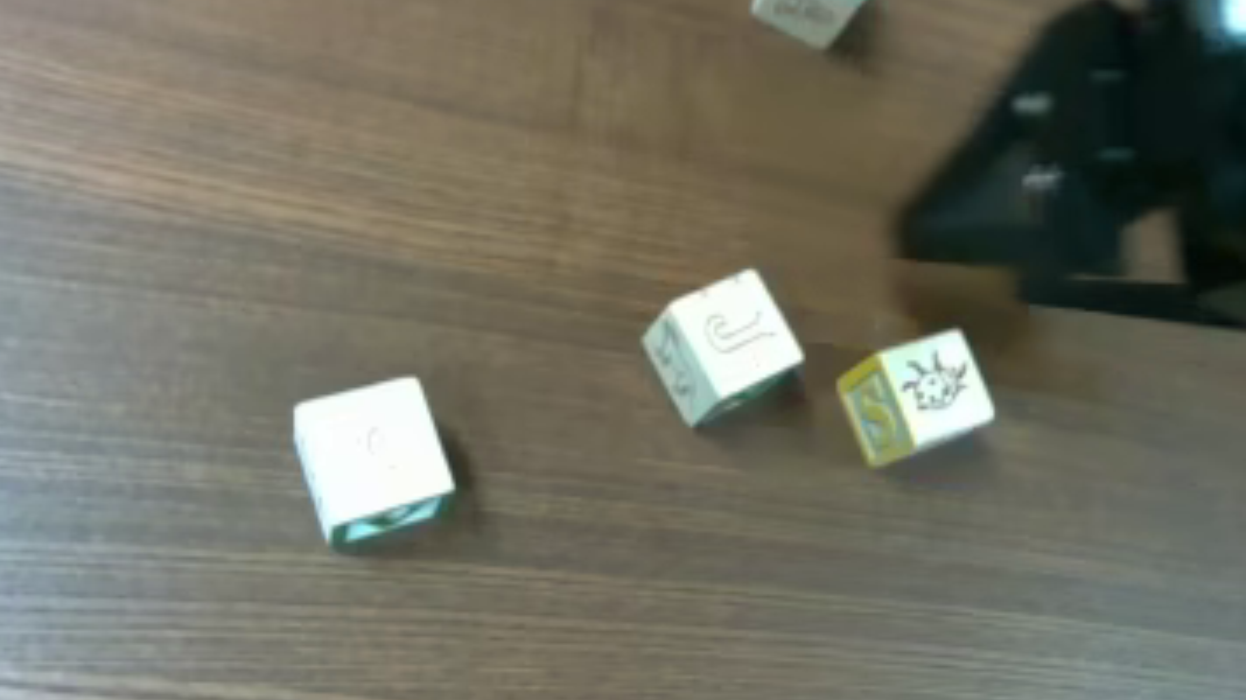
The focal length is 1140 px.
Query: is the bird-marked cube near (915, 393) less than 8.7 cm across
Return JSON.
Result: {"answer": true}
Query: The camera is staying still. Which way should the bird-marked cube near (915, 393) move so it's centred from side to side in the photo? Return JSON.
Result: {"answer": "left"}
